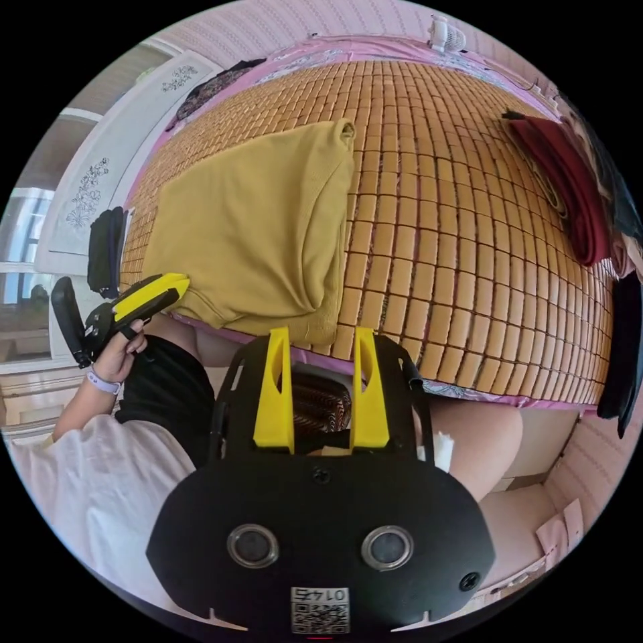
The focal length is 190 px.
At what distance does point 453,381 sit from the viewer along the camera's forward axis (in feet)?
0.670

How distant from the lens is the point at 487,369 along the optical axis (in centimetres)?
18.7

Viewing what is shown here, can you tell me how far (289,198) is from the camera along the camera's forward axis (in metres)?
0.220

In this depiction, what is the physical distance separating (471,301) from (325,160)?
0.259 metres

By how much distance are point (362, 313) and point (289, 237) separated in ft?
0.441

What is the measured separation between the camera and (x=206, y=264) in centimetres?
27.5

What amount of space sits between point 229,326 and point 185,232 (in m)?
0.229

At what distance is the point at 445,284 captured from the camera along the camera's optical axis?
200 millimetres

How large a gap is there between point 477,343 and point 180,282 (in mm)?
459

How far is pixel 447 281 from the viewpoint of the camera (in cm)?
19.9

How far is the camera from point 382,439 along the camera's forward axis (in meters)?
0.059

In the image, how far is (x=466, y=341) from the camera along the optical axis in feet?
0.643

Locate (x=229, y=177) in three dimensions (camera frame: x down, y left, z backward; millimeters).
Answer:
(-267, 166, -248)

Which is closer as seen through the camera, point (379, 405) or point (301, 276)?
point (379, 405)

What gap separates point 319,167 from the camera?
0.619 feet

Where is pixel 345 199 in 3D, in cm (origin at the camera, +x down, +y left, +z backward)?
(-16.0, -2.9, -20.4)

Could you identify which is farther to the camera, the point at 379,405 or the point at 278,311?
the point at 278,311

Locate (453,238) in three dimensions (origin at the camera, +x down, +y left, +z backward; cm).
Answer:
(-11.6, -17.0, -19.3)

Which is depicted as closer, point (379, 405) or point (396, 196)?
point (379, 405)

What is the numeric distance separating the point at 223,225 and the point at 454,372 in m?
0.413

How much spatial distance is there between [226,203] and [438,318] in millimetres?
378
